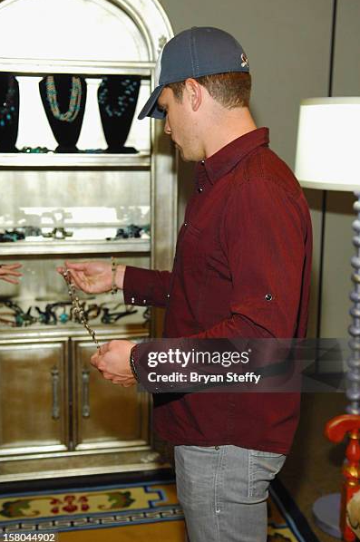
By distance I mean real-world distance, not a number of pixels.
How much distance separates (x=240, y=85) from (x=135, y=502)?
6.44ft

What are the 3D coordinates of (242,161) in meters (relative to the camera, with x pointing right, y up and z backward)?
(0.15, 0.26, -1.64)

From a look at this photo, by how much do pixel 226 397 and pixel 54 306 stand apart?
1697 millimetres

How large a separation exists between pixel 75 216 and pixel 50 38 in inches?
31.4

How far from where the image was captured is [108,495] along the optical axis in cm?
302

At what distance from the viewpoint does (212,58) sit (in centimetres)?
166

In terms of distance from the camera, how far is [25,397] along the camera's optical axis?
312 centimetres

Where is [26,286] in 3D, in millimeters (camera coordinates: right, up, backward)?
(-735, -76, -3304)

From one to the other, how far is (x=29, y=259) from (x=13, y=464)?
95 centimetres

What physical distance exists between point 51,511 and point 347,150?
1882mm

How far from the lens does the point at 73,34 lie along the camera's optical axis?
120 inches

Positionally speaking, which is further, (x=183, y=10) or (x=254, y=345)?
(x=183, y=10)

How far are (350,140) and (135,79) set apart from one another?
1036mm

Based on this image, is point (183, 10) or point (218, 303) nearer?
point (218, 303)

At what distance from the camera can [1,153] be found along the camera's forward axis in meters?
2.91

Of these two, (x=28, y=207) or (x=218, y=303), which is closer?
(x=218, y=303)

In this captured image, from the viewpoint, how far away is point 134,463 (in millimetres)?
3218

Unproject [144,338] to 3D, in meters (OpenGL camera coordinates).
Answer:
(-0.16, -0.31, -3.14)

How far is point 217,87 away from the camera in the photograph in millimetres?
1657

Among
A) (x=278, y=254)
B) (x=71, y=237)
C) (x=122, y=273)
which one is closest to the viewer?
(x=278, y=254)

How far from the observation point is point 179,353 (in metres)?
1.54

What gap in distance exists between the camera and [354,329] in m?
2.78

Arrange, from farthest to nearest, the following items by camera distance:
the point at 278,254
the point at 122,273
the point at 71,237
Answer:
the point at 71,237, the point at 122,273, the point at 278,254
